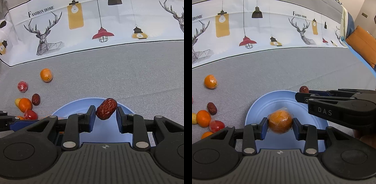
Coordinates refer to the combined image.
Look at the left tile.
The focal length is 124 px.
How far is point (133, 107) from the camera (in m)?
0.246
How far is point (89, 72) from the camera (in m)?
0.330
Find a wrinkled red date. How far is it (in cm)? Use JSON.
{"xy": [106, 109], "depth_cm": 14.4}
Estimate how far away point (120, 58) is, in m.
0.356
